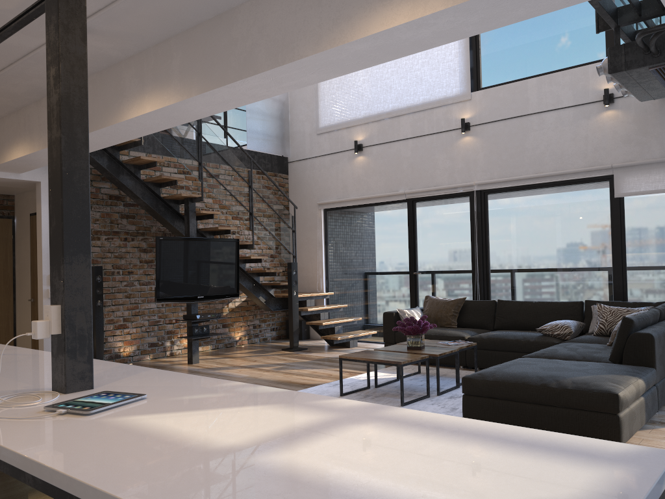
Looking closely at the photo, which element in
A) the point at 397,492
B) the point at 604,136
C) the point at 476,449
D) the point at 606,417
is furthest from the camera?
the point at 604,136

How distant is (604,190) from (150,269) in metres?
5.54

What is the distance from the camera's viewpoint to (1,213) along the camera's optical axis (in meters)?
7.71

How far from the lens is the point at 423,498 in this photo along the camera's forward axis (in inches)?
38.2

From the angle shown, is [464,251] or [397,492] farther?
[464,251]

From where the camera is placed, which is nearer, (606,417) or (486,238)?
(606,417)

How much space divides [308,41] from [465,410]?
2.55 metres

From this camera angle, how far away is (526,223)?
6.98m

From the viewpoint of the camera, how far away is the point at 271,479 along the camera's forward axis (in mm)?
1077

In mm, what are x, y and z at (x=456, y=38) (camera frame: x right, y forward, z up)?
(611, 2843, 1087)

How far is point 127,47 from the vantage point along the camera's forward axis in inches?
156

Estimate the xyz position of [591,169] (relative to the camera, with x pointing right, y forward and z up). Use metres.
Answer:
(2.87, 6.37, 0.98)

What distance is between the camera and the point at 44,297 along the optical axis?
252 inches

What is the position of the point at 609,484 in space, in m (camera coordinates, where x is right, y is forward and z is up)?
(0.49, 1.01, -0.40)

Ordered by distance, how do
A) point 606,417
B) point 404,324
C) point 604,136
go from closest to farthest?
1. point 606,417
2. point 404,324
3. point 604,136

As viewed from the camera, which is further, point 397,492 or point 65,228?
point 65,228

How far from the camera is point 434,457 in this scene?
1181 millimetres

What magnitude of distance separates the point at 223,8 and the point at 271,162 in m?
5.72

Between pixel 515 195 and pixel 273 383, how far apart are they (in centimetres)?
374

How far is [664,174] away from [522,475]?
5914 mm

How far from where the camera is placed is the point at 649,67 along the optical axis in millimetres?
4095

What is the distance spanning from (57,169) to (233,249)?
533 centimetres

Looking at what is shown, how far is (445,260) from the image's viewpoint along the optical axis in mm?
7685
